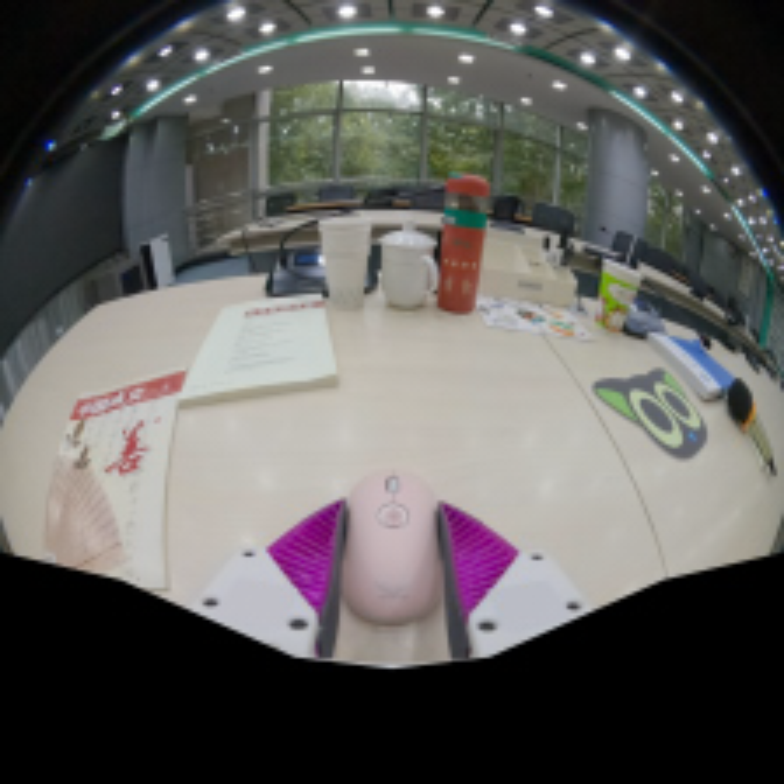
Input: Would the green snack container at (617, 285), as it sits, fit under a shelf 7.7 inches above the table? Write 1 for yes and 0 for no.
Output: 1
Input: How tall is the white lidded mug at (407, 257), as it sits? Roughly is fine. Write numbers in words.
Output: Five inches.
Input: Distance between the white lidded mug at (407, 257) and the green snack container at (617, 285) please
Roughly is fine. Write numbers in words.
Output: Fifteen inches.
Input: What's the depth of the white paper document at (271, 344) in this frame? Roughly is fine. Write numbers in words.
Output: Fourteen inches.
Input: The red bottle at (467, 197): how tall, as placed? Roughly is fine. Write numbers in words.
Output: Eight inches.
